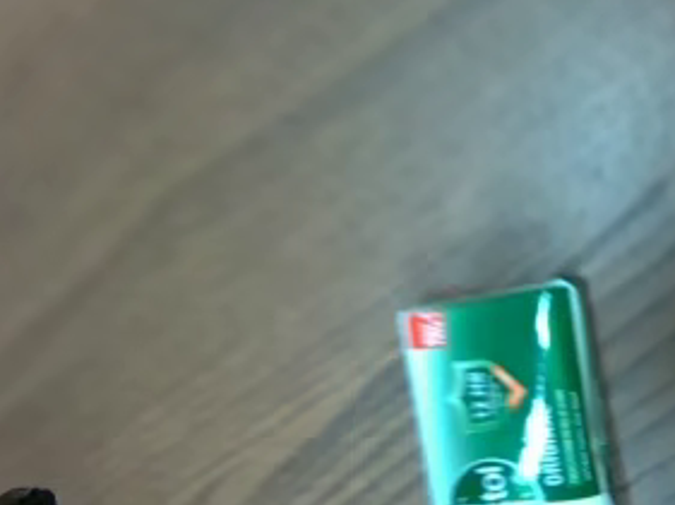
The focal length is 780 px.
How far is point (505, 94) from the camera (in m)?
0.257
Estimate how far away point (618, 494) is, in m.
0.248
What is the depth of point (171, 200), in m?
0.297
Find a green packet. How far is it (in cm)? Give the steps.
Location: (500, 347)
Edge pixels: (424, 455), (602, 426)
Span in the image = sqrt((602 - 424)^2 + (455 - 426)^2) = 180 px
Actual span ≈ 5.4 cm
Distance from the camera = focal length * actual span / span in the image = 780 * 5.4 / 180 = 23.4 cm
